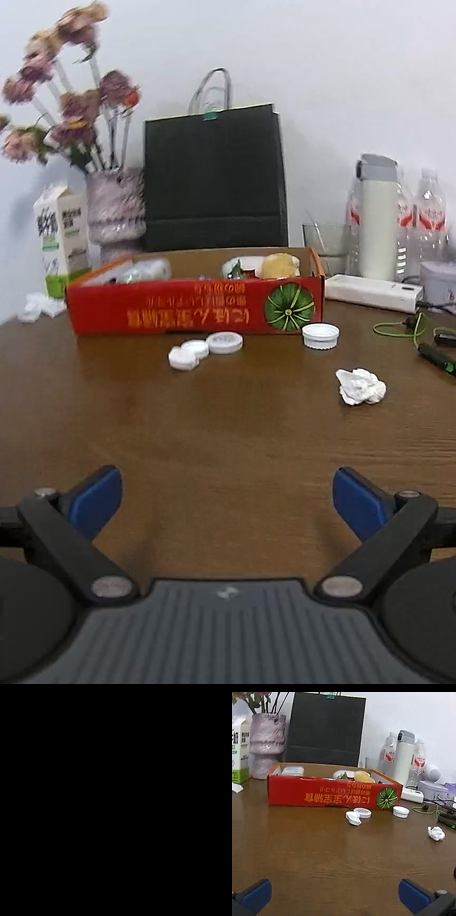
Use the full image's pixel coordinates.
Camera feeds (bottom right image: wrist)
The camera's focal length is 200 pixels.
The camera is separated from the crumpled white paper at column 435, row 833 by 37.2 centimetres.
Comparing point column 431, row 715 with the red cardboard box at column 332, row 795, the object at greater depth is point column 431, row 715.
Of the milk carton at column 235, row 755 and point column 297, row 857, the one in front from the camera's view is point column 297, row 857.
The depth of point column 442, row 839 is 38.5 centimetres.
For point column 295, row 890 versus the black paper bag at column 326, row 730, closer to the camera is point column 295, row 890.
